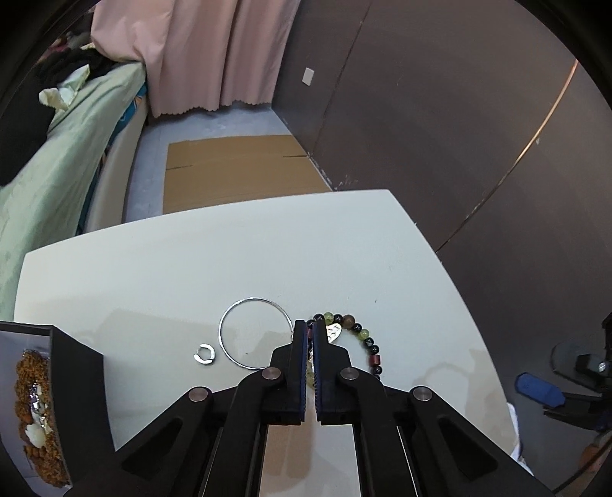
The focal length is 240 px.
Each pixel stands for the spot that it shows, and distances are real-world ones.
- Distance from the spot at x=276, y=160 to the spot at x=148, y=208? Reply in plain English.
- Straight line: 0.598 metres.
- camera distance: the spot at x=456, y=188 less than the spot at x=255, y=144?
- Yes
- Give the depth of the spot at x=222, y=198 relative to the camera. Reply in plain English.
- Roughly 0.792 metres.
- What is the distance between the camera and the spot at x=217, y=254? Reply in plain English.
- It's about 0.171 metres away.
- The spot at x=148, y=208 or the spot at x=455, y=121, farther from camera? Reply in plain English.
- The spot at x=148, y=208, I'd say.
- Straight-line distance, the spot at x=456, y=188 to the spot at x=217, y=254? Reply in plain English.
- Looks like 0.568 metres.
